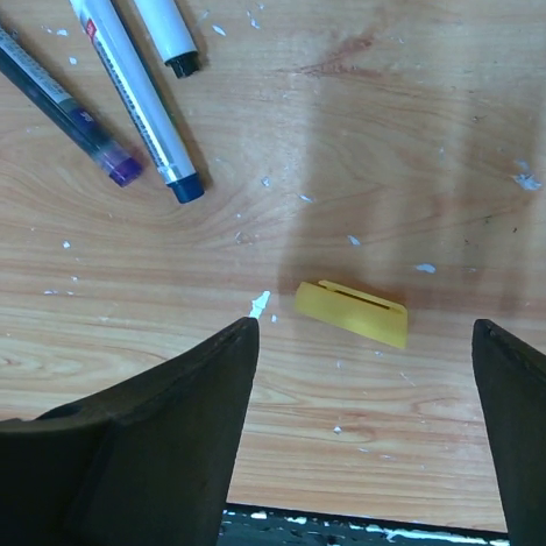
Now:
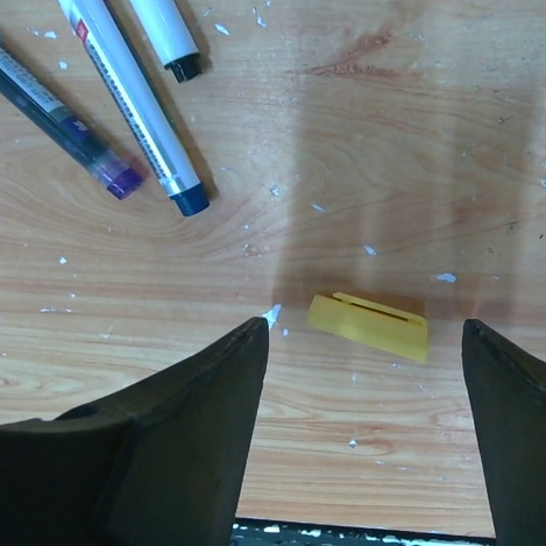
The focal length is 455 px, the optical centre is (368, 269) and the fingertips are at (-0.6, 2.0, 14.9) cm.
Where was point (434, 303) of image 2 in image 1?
[415, 292]
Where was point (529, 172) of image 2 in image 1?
[502, 169]
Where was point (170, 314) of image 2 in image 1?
[166, 299]
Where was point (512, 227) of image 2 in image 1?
[488, 221]
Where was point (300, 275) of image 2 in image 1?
[288, 263]
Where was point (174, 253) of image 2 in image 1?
[170, 239]
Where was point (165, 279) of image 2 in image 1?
[162, 265]
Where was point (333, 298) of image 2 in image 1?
[319, 285]
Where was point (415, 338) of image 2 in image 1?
[396, 326]
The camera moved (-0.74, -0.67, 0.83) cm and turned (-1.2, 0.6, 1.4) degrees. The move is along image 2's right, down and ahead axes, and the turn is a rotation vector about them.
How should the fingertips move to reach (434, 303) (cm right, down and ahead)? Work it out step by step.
Match in image 1: (415, 292)
Lens distortion: small
Corrected for the turn = (415, 292) rotated by (1.2, -0.6, -1.4) degrees = (411, 281)
Disparity in x = 411 - 434 = -23 px
Pixels from centre = 411 - 368 = 43 px
Depth = (focal length * move right - pixels from centre * move ahead) / disparity = (455 * (-0.74) - 43 * 0.83) / (-23) = (-336.7 - 35.69) / (-23) = -372.39 / (-23) = 16.2 cm
Right of the camera = (x - centre x) * depth / focal length = (434 - 368) * 16.2 / 455 = 2.3 cm
Down from the camera = (y - centre y) * depth / focal length = (303 - 269) * 16.2 / 455 = 1.2 cm
From the fingertips = (right, down, depth) - fingertips = (2.3, 1.2, 16.2) - (-0.6, 2.0, 14.9) = (2.9, -0.8, 1.3) cm
Between the fingers? maybe
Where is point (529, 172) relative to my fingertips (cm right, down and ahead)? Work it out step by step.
Match in image 1: (502, 169)
Lens distortion: small
Corrected for the turn = (502, 169) rotated by (1.2, -0.6, -1.4) degrees = (495, 156)
Disparity in x = 495 - 529 = -34 px
Pixels from centre = 495 - 368 = 127 px
Depth = (focal length * move right - pixels from centre * move ahead) / disparity = (455 * (-0.74) - 127 * 0.83) / (-34) = (-336.7 - 105.41) / (-34) = -442.11 / (-34) = 13.0 cm
Right of the camera = (x - centre x) * depth / focal length = (529 - 368) * 13.0 / 455 = 4.6 cm
Down from the camera = (y - centre y) * depth / focal length = (172 - 269) * 13.0 / 455 = -2.8 cm
From the fingertips = (right, down, depth) - fingertips = (4.6, -2.8, 13.0) - (-0.6, 2.0, 14.9) = (5.2, -4.8, -1.9) cm
Between the fingers? no
